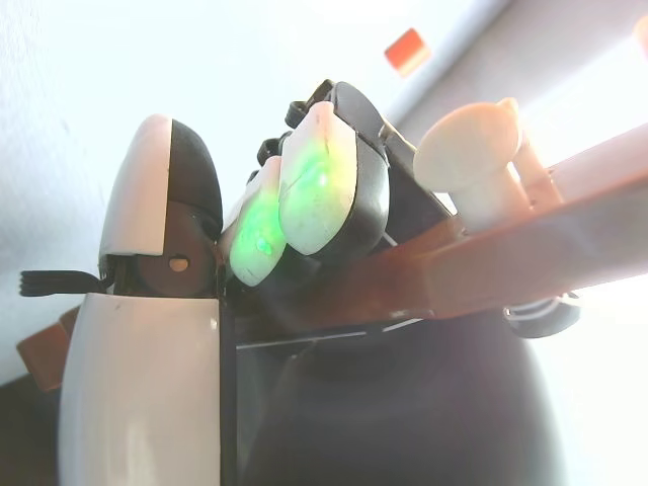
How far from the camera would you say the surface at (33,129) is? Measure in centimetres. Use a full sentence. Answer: The surface at (33,129) lies at roughly 16.9 centimetres from the camera.
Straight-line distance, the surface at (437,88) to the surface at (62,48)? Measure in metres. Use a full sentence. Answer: Measured point to point, the surface at (437,88) and the surface at (62,48) are 0.367 metres apart.
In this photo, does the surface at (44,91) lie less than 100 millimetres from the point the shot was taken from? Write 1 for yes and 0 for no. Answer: 0
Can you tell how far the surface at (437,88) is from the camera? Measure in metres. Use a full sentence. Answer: The depth of the surface at (437,88) is 0.401 metres.
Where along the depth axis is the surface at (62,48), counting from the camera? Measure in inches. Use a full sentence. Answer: In this image, the depth of the surface at (62,48) is roughly 5.6 inches.
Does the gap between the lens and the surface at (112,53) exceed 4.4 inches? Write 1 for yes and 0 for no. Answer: 1
